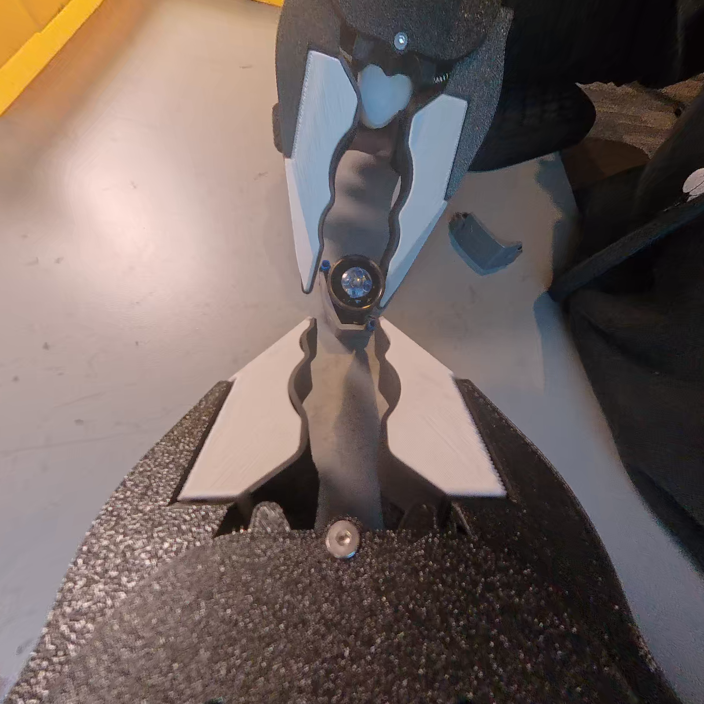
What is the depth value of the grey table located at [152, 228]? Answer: around 18.9 cm
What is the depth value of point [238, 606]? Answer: around 4.4 cm
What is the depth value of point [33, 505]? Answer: around 13.2 cm
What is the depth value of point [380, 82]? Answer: around 14.0 cm
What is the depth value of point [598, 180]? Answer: around 25.4 cm
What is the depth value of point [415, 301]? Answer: around 19.4 cm
